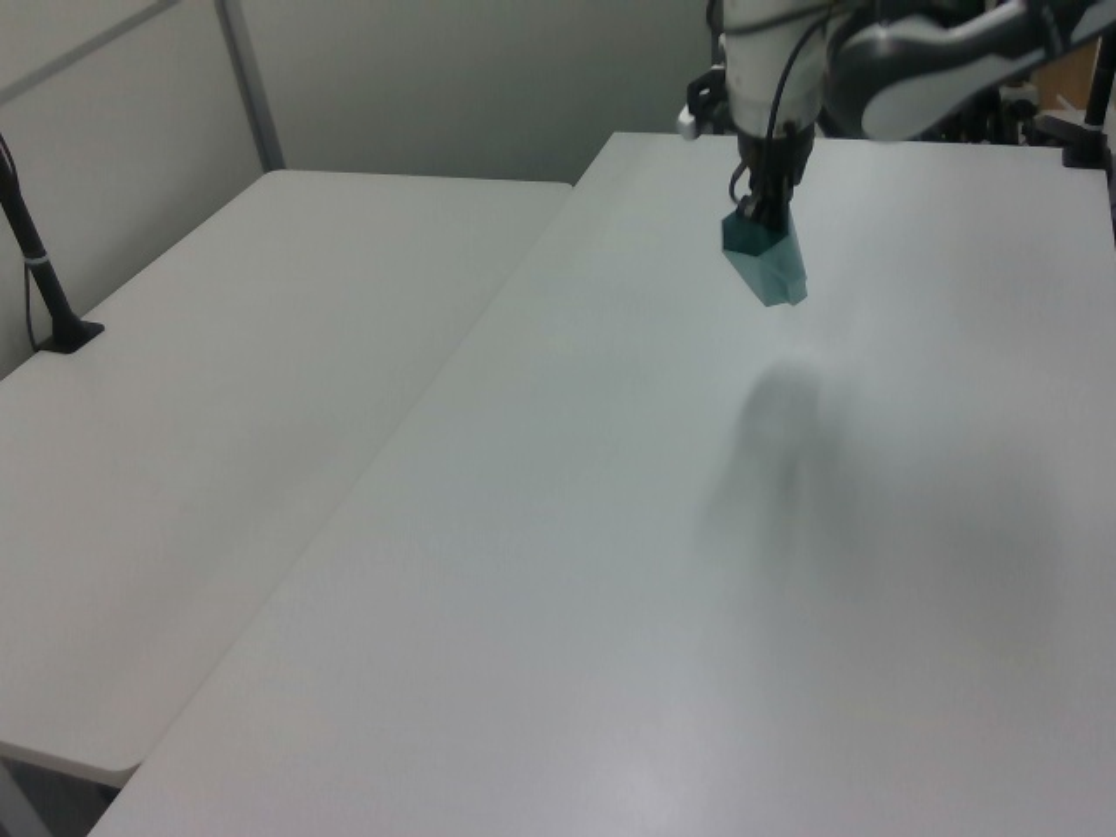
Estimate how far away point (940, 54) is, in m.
0.83
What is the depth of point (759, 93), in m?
0.96
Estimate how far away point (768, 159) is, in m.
1.04
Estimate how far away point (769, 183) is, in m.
1.07
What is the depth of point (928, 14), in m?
0.86
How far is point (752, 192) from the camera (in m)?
1.08
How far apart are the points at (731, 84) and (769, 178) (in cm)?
12.3
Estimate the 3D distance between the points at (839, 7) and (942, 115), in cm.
12.6
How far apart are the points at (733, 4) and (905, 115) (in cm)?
17.2
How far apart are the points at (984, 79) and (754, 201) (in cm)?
28.2
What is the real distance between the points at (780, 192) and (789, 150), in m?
0.08
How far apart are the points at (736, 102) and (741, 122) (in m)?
0.03
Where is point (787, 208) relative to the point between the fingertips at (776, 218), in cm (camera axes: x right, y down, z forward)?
0.7, -0.7, -2.1
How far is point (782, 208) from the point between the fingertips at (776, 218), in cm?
4.2
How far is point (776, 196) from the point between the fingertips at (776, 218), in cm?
6.8
